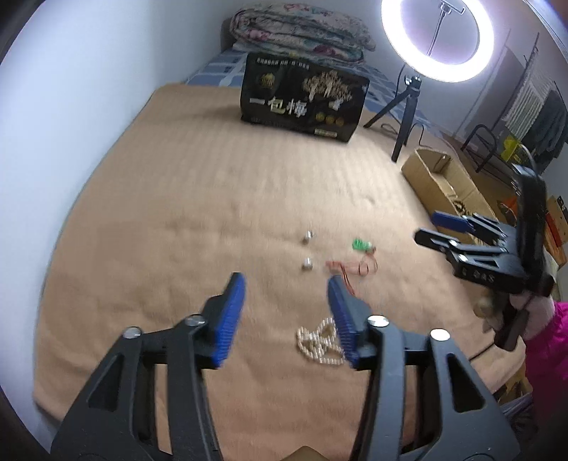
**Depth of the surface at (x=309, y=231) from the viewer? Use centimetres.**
29 centimetres.

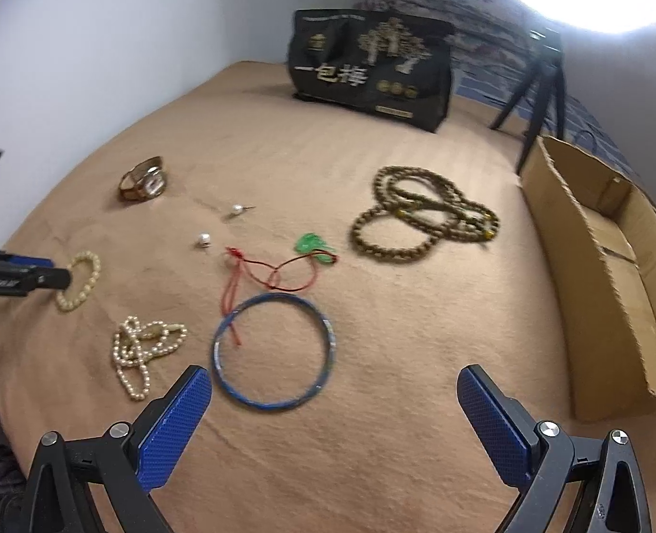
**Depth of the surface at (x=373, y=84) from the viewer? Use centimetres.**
33 centimetres.

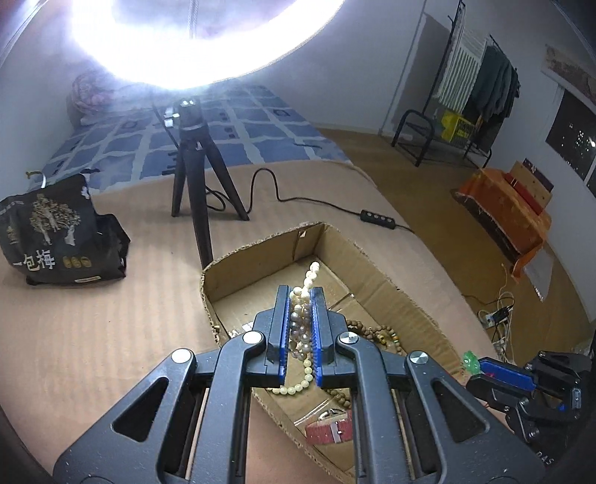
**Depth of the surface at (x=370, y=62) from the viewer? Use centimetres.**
132 centimetres.

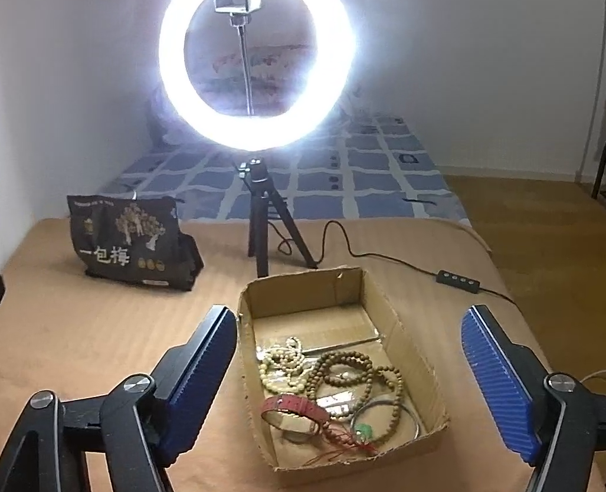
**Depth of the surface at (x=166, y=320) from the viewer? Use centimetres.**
50 centimetres.

